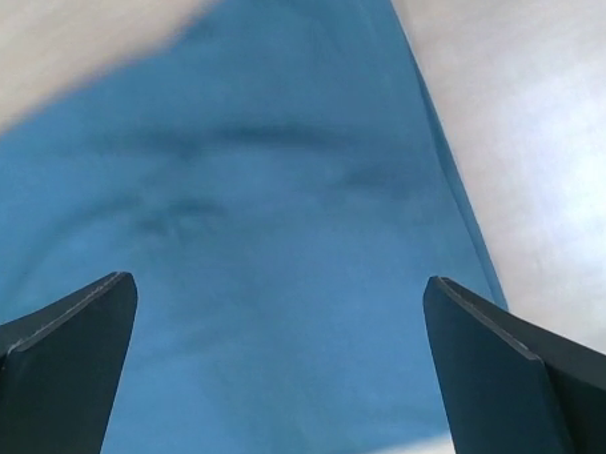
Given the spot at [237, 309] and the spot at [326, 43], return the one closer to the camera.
Closer: the spot at [326, 43]

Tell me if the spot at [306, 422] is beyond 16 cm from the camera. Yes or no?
yes

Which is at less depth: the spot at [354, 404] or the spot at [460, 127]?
The spot at [460, 127] is nearer the lens.

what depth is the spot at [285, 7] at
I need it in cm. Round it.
The depth is 30 cm.

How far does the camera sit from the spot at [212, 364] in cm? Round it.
About 38 cm.

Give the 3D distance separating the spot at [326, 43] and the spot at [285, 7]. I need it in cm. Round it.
3 cm or so.

